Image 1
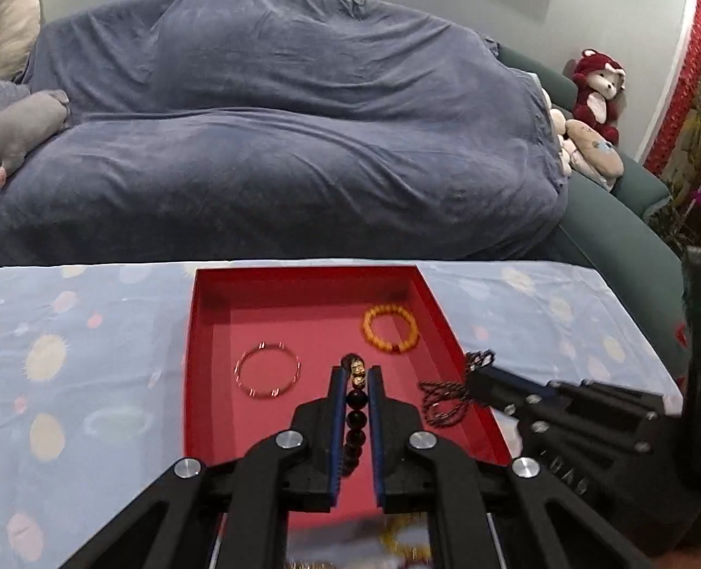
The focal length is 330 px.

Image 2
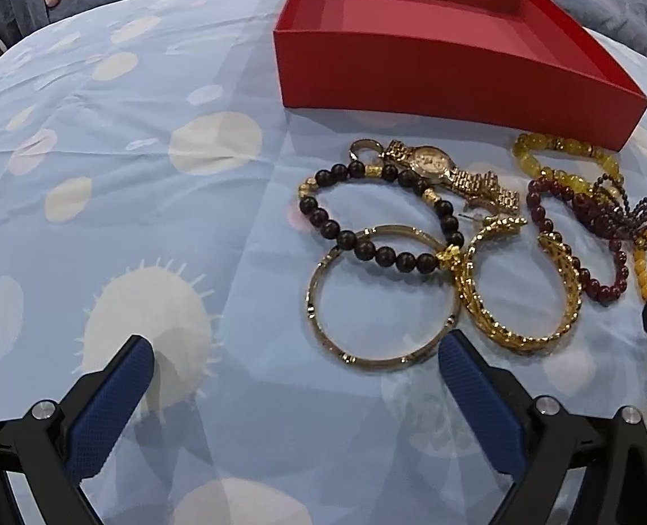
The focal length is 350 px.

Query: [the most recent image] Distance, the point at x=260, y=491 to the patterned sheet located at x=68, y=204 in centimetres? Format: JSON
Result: {"result_cm": 17}
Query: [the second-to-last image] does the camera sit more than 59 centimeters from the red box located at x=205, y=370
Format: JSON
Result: {"result": false}
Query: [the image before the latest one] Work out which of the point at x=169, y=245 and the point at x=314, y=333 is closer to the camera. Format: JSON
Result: {"result": "point at x=314, y=333"}
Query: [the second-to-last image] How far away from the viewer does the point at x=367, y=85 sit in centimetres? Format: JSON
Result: {"result_cm": 101}
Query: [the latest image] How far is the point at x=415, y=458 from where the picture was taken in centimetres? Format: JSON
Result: {"result_cm": 10}
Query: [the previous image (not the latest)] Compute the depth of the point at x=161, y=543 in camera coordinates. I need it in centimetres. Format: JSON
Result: {"result_cm": 4}
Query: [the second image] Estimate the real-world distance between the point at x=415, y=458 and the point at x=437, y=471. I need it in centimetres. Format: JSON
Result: {"result_cm": 1}
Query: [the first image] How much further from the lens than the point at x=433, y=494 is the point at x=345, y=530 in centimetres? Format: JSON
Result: {"result_cm": 14}
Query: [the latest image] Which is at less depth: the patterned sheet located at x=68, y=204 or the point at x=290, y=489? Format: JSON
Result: {"result": "point at x=290, y=489"}
